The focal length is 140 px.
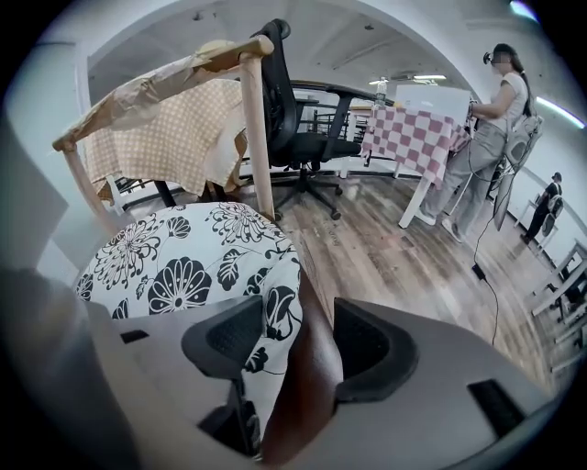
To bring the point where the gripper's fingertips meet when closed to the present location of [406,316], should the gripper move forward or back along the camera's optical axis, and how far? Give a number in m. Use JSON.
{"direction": "back", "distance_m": 0.051}

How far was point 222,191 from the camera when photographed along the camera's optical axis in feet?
3.57

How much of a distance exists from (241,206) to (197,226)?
0.227 ft

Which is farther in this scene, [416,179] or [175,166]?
[416,179]

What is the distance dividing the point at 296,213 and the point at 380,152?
0.79 m

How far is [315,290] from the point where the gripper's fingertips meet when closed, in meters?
0.51

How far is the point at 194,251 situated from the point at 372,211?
3.760ft

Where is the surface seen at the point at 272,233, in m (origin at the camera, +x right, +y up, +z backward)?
(-0.025, -0.003, -0.153)

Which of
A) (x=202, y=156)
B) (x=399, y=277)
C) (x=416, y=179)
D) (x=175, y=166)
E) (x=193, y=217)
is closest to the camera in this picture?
(x=193, y=217)

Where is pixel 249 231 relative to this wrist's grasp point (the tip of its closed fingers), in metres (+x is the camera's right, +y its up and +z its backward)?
(-0.045, 0.052, -0.048)

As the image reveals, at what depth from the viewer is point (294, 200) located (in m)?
1.09

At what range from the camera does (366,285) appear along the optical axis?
1.877 feet

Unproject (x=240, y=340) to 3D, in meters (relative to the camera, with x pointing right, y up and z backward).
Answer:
(-0.032, -0.064, -0.065)

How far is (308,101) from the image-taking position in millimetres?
845

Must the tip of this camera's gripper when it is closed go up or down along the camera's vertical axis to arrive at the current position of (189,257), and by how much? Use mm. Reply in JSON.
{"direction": "up", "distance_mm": 21}

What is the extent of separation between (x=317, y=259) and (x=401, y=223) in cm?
69.5

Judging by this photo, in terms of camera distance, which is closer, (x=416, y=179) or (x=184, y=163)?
(x=184, y=163)

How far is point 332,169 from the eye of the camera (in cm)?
150.0

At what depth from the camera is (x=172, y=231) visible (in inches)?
6.42

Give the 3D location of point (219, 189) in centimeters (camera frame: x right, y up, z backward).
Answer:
(-64.1, 34.6, -106.5)

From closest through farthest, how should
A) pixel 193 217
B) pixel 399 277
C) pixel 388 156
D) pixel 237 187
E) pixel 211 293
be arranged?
1. pixel 211 293
2. pixel 193 217
3. pixel 399 277
4. pixel 388 156
5. pixel 237 187

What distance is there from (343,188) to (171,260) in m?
1.38

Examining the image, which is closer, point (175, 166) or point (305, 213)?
point (175, 166)

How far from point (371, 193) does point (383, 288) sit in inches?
39.73

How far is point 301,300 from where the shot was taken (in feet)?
0.44

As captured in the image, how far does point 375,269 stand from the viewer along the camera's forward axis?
633mm

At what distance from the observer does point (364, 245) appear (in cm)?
75.1
